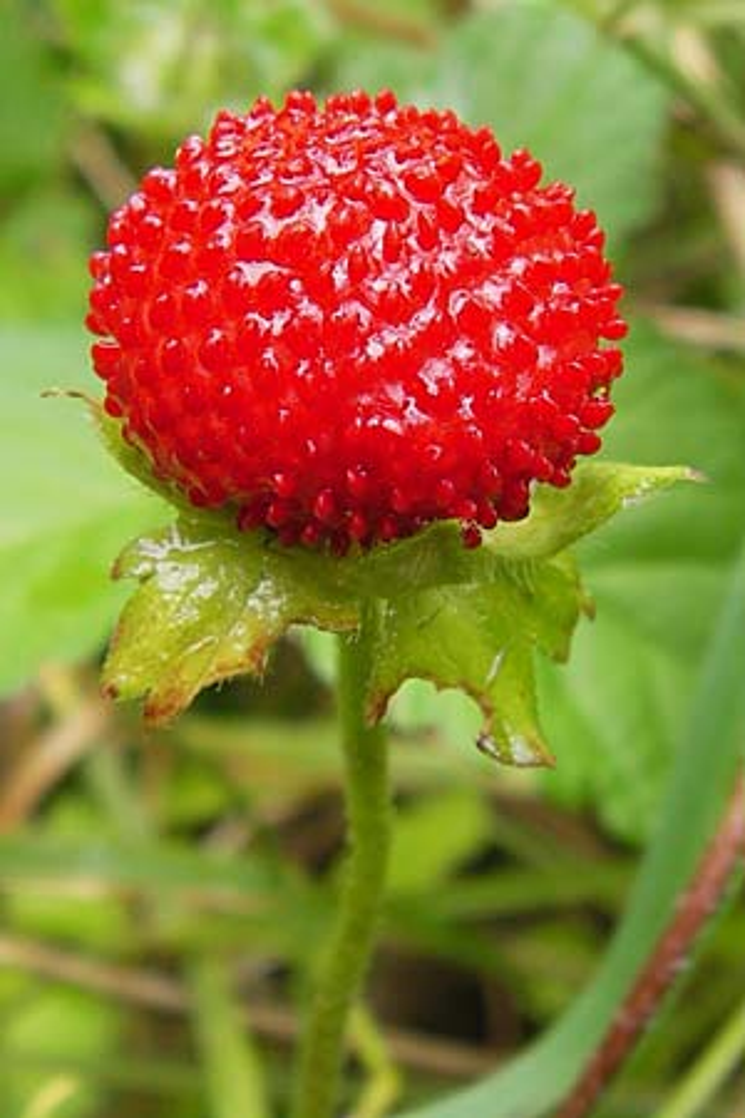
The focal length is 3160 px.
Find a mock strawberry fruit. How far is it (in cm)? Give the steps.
Position in the image: (356, 321)
Edges: (93, 291), (619, 356)
Span in pixels = √((619 − 93)² + (356 − 291)²) = 530 px
Actual span ≈ 1.3 cm
Depth = focal length × actual span / span in pixels = 3160 × 1.3 / 530 = 7.8 cm
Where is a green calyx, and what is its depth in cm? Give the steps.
Position in the image: (401, 592)
Edges: (122, 617), (694, 478)
Span in pixels = √((694 − 122)² + (617 − 478)²) = 589 px
Actual span ≈ 1.5 cm
Depth = focal length × actual span / span in pixels = 3160 × 1.5 / 589 = 8.0 cm
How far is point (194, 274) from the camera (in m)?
0.078
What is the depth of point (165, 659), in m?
0.077
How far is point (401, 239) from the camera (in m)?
0.077
